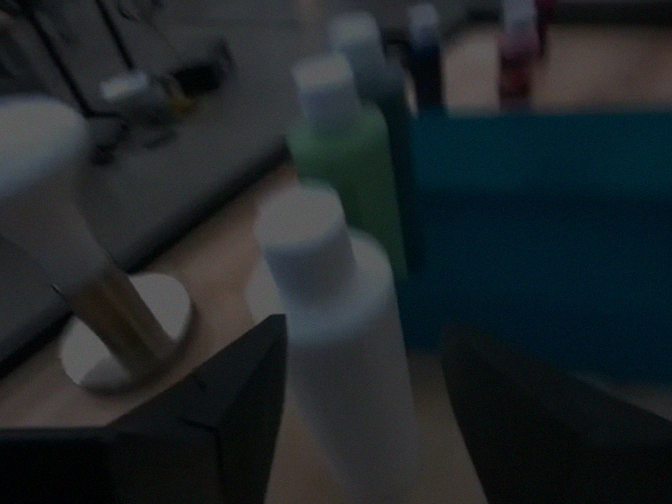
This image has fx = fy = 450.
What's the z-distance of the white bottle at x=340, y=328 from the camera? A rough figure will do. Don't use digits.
Fourteen centimetres

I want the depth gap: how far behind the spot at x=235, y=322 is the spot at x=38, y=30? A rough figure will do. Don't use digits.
Two hundred thirty centimetres

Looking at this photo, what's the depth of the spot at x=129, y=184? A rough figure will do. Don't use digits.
Two hundred forty-seven centimetres

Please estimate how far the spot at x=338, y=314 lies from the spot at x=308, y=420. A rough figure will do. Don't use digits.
Six centimetres

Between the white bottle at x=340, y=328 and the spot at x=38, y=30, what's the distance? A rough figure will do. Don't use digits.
Three hundred thirty-five centimetres

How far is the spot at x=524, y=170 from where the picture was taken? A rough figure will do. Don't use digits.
Thirty-six centimetres

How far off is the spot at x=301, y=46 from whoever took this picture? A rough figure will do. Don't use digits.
Three hundred fifty centimetres

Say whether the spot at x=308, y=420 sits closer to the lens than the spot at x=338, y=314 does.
Nope

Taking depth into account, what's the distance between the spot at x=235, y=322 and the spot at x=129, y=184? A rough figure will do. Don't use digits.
Two hundred forty-two centimetres

